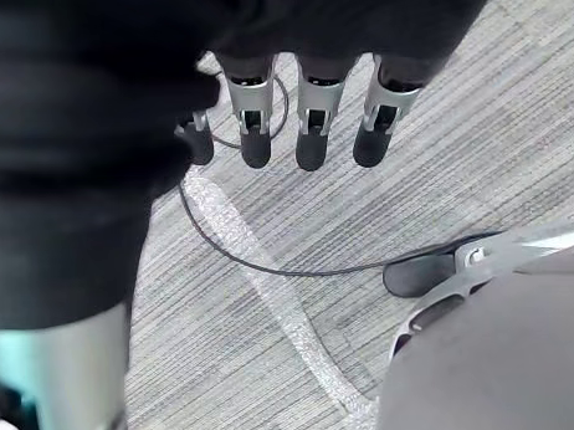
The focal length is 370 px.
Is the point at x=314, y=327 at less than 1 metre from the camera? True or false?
True.
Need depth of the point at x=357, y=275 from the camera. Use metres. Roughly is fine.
About 0.60 metres.
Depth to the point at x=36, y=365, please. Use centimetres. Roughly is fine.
About 6 centimetres.
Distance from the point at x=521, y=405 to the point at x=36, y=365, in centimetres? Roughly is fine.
About 9 centimetres.
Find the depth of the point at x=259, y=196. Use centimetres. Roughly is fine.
About 63 centimetres.
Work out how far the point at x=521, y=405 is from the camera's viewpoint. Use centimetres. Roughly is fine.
About 8 centimetres.
